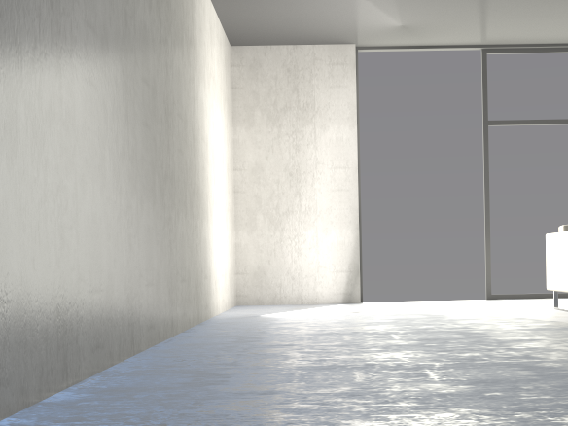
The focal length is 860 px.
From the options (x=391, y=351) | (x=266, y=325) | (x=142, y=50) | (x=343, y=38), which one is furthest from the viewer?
(x=343, y=38)

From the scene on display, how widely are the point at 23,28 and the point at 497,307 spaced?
17.0ft

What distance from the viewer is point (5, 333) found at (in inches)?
92.9

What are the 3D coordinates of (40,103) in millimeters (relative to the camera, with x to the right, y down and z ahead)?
(-746, -333, 2730)

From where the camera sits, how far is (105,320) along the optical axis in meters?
3.41

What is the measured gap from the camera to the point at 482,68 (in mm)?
8490

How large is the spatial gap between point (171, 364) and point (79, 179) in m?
0.87

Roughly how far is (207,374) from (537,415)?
1366 millimetres

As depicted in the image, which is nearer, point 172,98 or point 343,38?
point 172,98

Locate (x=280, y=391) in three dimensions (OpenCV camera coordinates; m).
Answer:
(-0.01, 0.56, 2.68)

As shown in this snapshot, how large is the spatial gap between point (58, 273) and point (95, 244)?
472 millimetres

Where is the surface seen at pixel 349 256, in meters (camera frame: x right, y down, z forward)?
(0.63, 0.42, 8.29)

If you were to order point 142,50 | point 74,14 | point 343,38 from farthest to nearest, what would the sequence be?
point 343,38, point 142,50, point 74,14

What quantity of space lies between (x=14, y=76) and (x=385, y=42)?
6210 mm

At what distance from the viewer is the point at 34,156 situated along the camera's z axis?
105 inches

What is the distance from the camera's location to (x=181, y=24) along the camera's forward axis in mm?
5506

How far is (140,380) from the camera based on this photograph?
303cm

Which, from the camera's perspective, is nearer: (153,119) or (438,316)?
(153,119)

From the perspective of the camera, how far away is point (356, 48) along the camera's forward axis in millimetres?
8509

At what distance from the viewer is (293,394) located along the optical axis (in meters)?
2.61

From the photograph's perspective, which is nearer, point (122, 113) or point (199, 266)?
point (122, 113)

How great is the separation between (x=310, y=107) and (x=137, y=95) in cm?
436

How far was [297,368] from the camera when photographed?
10.7ft
